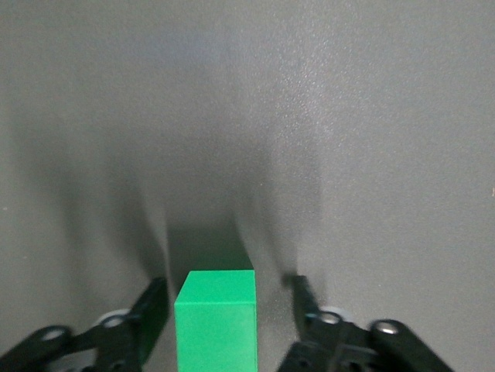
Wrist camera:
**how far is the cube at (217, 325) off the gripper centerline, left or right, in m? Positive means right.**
-0.003

